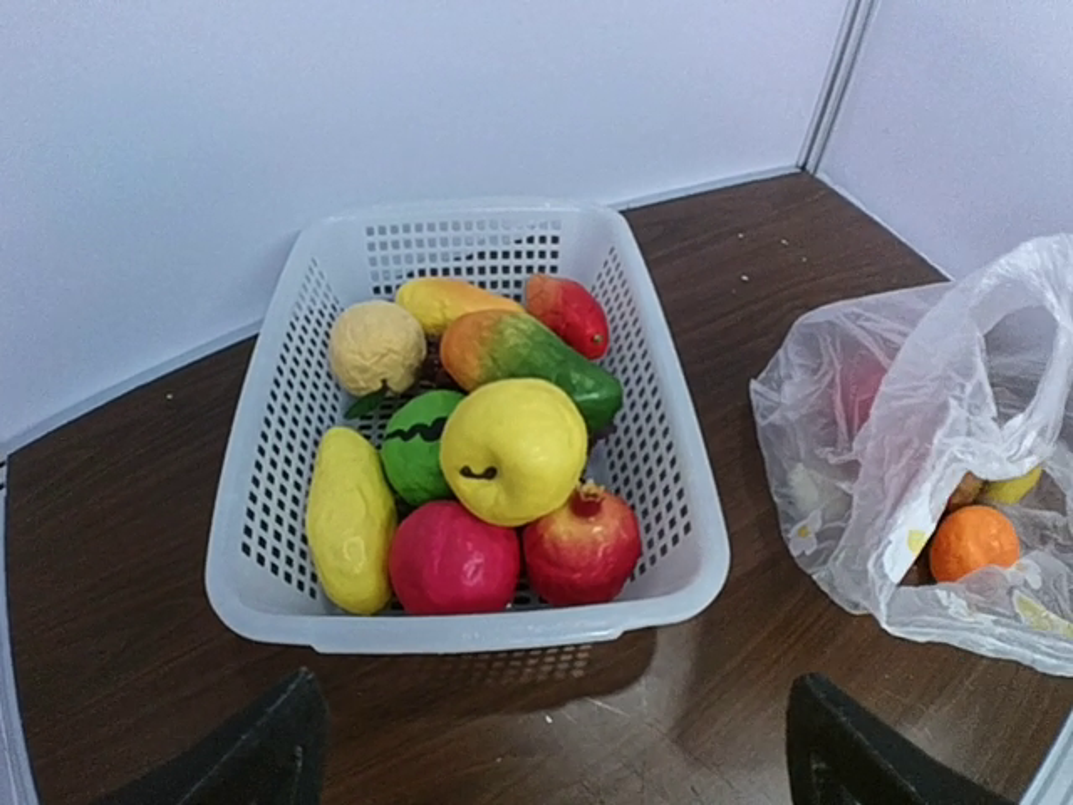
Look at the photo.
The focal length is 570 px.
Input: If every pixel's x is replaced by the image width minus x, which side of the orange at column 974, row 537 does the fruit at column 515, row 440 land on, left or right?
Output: right
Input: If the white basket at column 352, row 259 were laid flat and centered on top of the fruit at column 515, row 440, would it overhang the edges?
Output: yes
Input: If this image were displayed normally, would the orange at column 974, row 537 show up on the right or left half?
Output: right
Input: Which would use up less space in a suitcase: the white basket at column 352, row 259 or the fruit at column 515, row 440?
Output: the fruit
